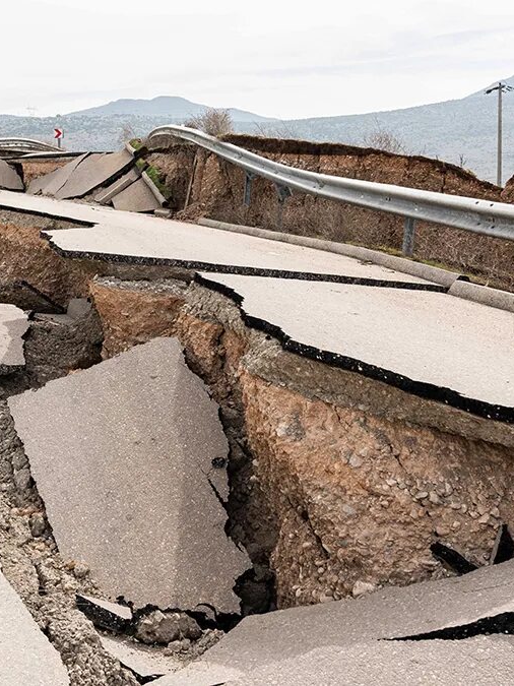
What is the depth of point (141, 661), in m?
3.018
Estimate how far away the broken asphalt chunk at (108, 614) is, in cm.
321.5
